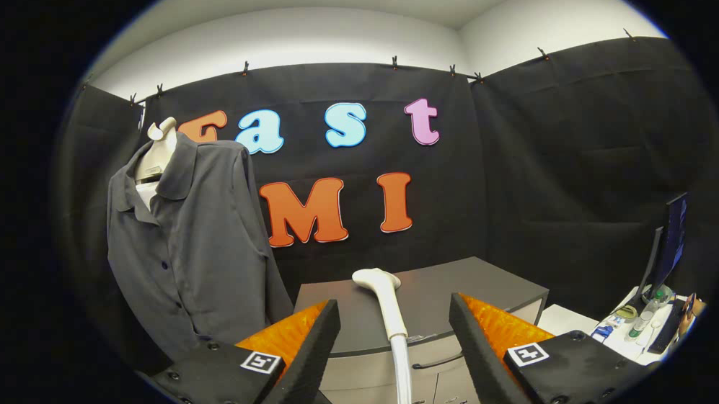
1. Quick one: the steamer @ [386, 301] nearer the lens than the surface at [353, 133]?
yes
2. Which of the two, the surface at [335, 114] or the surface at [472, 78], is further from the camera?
surface at [472, 78]
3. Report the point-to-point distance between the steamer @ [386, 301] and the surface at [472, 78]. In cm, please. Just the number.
163.3
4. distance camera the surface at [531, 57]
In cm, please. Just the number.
89.7
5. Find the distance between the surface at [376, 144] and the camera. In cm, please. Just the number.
115.1
